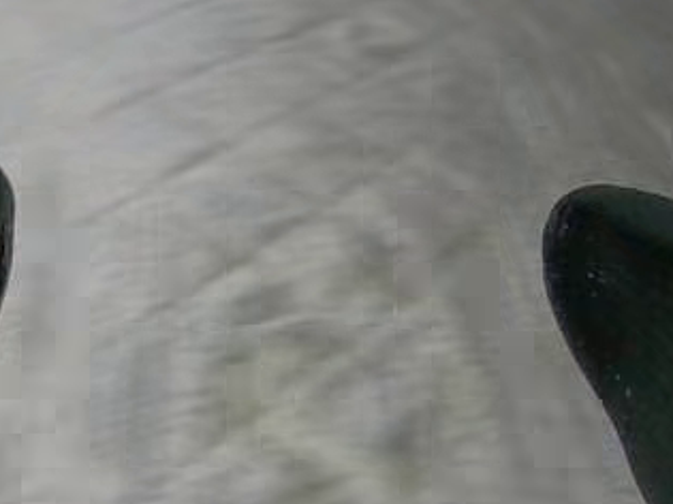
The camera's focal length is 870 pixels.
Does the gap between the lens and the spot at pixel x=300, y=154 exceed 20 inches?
yep
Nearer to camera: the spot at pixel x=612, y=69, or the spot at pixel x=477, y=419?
The spot at pixel x=477, y=419, I think.
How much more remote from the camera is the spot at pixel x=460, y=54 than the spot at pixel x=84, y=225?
About 10.3 inches.
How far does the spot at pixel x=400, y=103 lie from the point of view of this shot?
I'd estimate 30.6 inches.
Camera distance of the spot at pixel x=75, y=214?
Maybe 23.7 inches.
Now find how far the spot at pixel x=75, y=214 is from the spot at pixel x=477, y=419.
Roughly 11.8 inches.
